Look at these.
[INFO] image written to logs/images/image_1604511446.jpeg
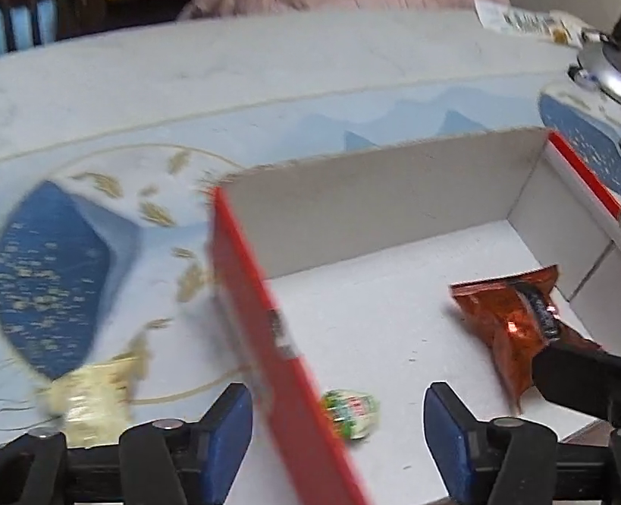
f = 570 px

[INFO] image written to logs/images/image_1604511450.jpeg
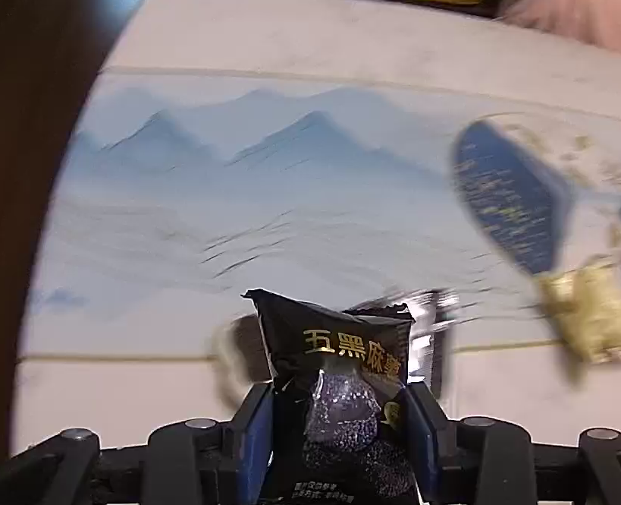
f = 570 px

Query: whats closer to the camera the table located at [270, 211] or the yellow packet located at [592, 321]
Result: yellow packet
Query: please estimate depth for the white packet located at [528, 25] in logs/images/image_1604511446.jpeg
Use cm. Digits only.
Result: 78.2
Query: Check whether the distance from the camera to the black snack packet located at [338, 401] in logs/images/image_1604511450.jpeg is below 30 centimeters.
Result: Yes
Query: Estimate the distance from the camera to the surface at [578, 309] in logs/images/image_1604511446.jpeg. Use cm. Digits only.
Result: 43.0
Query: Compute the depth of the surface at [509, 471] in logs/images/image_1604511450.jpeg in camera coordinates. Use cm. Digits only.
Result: 8.2
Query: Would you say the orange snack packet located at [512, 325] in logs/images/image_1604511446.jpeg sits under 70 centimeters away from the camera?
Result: Yes
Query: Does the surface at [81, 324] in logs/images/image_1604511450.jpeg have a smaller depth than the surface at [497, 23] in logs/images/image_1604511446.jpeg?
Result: Yes
